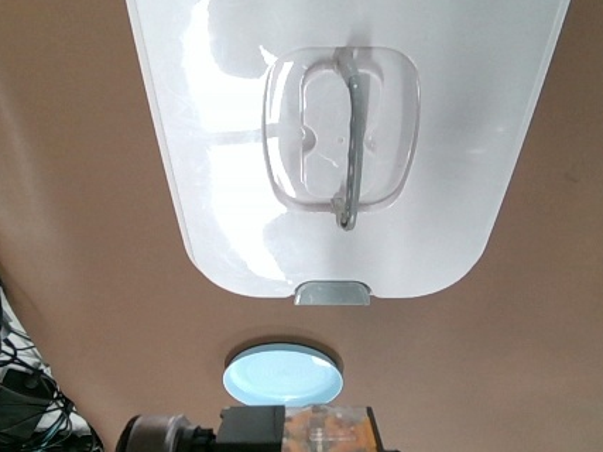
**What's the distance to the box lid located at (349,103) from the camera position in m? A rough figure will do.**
0.35

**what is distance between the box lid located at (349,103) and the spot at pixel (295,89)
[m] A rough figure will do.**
0.03

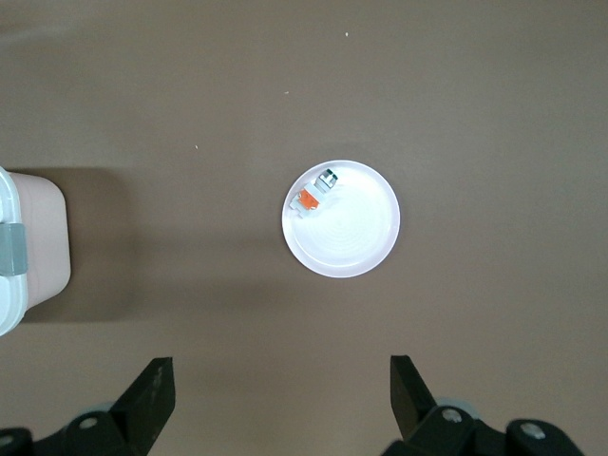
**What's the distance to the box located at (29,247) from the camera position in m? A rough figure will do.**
0.50

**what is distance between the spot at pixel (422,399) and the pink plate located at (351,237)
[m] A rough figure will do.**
0.48

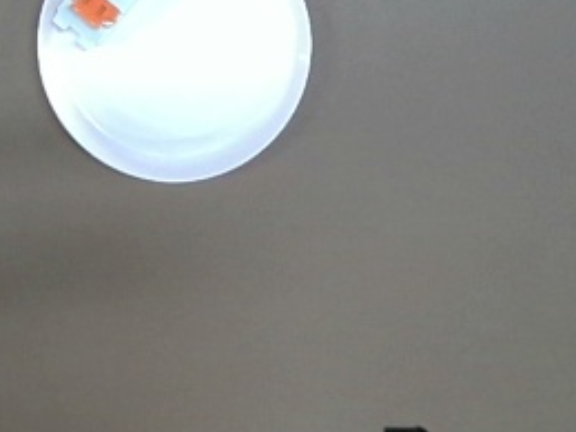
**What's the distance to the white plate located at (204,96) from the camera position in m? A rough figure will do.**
0.59

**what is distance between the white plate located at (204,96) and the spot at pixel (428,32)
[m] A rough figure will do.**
0.16

